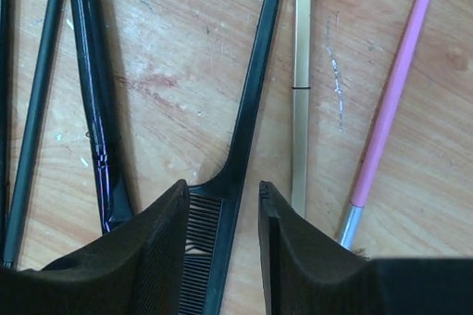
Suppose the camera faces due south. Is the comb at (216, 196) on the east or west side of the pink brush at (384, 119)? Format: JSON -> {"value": "east"}
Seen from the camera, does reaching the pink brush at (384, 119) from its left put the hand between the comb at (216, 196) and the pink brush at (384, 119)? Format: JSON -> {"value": "yes"}
